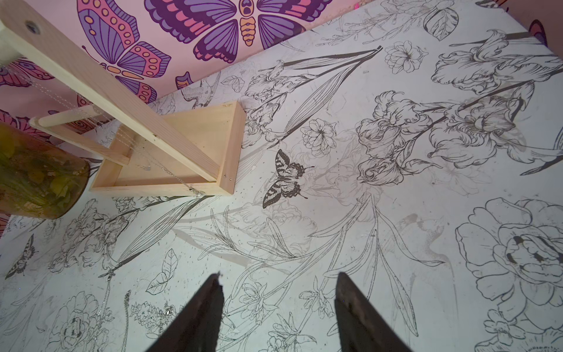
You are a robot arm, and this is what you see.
The lateral offset of the pale wooden jewelry display stand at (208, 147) from the gripper fingertips is 13.1 cm to the left.
The remaining forward travel before the fingers are even with the pale wooden jewelry display stand is 29.0 cm.
